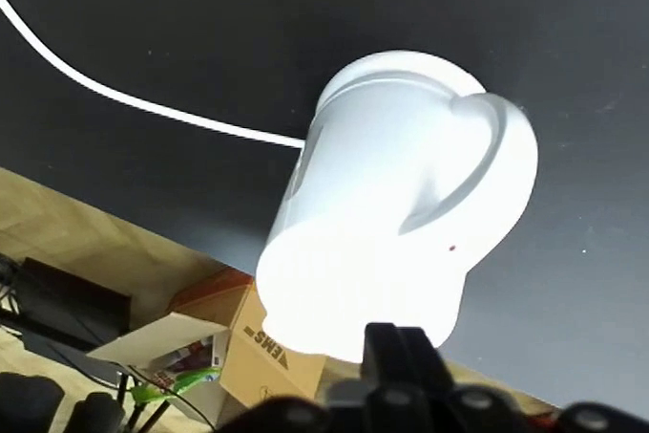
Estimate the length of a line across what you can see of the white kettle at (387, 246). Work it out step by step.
True size ≈ 21.5 cm
Opposite edges: (345, 359), (455, 66)
Size in the image = √((455 - 345)² + (359 - 66)²) = 313 px
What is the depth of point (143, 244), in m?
2.072
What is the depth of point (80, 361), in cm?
238.3
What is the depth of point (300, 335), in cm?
45.9
